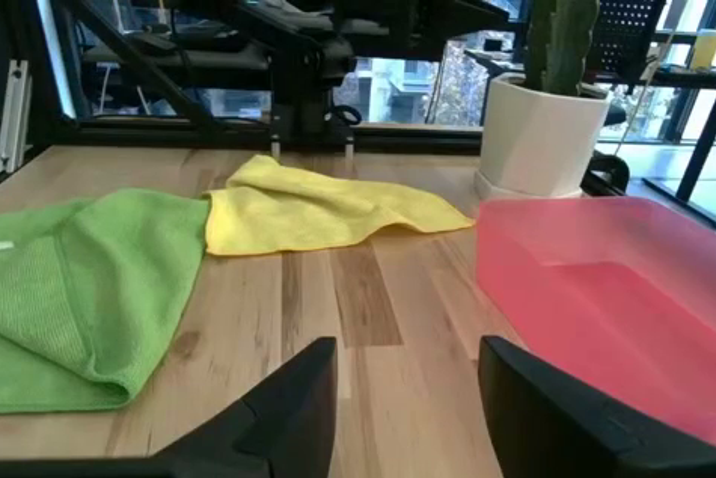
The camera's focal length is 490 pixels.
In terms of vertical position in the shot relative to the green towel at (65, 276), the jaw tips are further down.
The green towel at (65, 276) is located 37cm from the end effector's fingertips.
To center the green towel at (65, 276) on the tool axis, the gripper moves 25cm left and 8cm down.
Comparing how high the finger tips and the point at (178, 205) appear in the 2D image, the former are lower.
